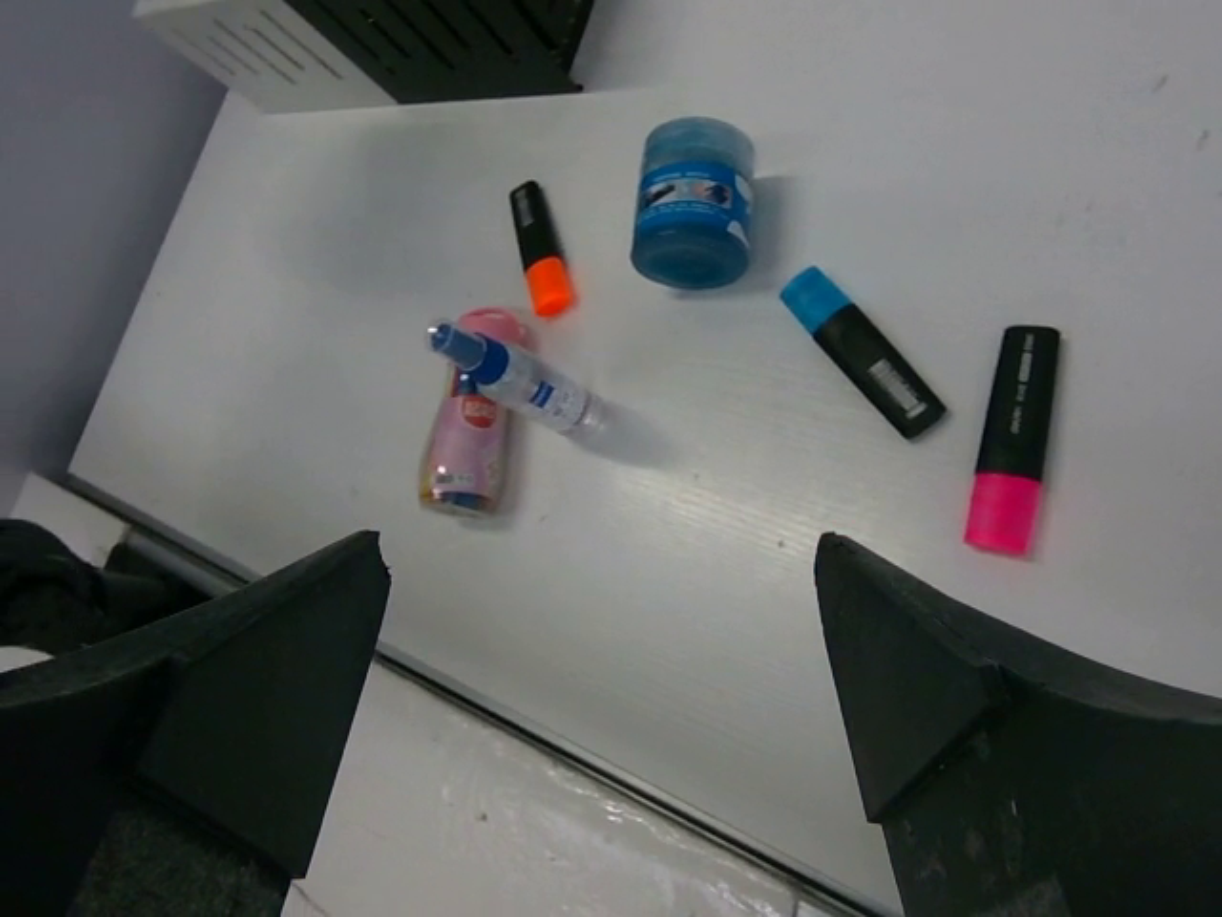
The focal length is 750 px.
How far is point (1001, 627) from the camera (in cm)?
9.3
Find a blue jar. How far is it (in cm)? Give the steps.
Pixel: (697, 170)
Opposite edges: (689, 289), (697, 117)
Span in pixels = √((697 - 689)² + (289 - 117)²) = 172 px
Actual span ≈ 9.1 cm
Depth = focal length · actual span / span in pixels = 750 · 9.1 / 172 = 39.7 cm
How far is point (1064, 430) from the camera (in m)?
0.33
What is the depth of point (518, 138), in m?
0.54
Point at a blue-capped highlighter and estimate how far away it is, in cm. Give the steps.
Pixel: (842, 329)
Opposite edges: (842, 371), (882, 335)
Span in pixels = √((882 - 842)² + (371 - 335)²) = 54 px
Actual span ≈ 2.6 cm
Depth = focal length · actual span / span in pixels = 750 · 2.6 / 54 = 36.1 cm
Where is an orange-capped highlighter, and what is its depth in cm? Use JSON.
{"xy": [548, 285], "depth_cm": 47.4}
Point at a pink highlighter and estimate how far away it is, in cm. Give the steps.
Pixel: (1003, 514)
Opposite edges: (997, 550), (1034, 328)
Span in pixels = √((1034 - 997)² + (550 - 328)²) = 225 px
Actual span ≈ 10.3 cm
Depth = focal length · actual span / span in pixels = 750 · 10.3 / 225 = 34.3 cm
